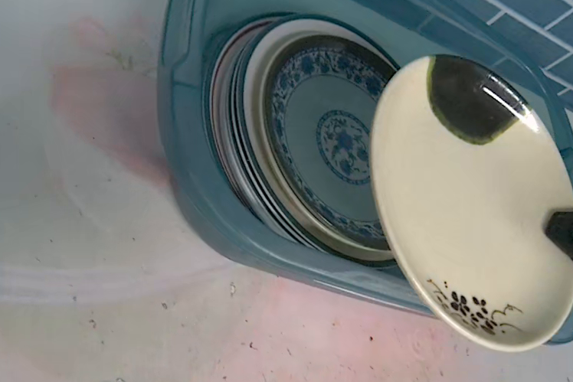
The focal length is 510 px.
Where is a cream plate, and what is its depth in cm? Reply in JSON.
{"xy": [469, 175], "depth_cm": 30.1}
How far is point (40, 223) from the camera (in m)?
0.286
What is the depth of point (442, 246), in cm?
27.6
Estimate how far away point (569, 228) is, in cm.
28.0
